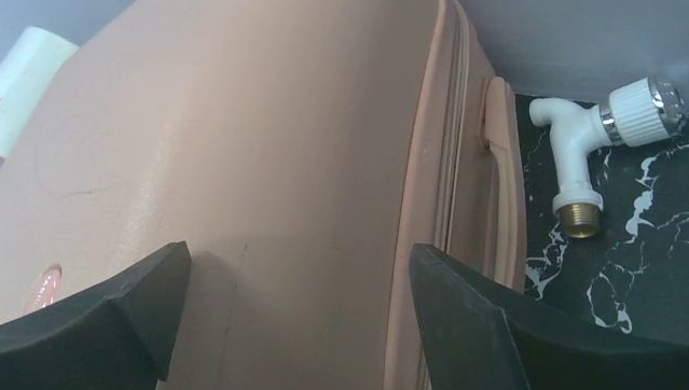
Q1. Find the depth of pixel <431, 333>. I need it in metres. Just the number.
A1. 0.12

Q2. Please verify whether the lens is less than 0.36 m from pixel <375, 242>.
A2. yep

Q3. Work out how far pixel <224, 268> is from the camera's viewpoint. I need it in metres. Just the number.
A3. 0.15

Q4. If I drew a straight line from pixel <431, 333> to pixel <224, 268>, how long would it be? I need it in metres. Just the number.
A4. 0.07

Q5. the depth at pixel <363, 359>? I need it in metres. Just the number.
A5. 0.17

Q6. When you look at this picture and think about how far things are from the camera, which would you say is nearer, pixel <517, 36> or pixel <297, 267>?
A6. pixel <297, 267>

